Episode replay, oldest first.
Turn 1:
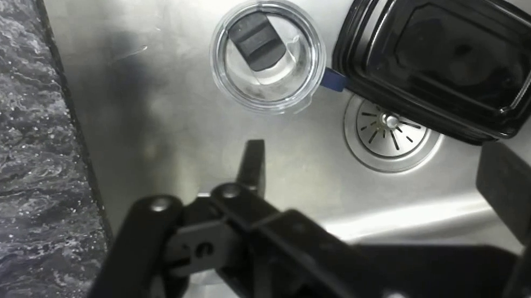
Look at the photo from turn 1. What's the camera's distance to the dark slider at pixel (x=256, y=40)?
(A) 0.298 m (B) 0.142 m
A
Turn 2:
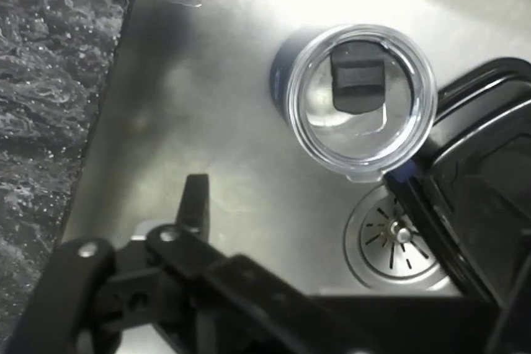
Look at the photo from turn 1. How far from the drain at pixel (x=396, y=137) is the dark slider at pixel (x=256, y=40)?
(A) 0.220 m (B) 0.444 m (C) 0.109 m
A
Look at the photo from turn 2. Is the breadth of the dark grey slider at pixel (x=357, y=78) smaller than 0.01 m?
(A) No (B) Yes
A
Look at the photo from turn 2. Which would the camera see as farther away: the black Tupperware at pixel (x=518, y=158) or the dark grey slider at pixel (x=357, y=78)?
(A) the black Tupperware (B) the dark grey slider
A
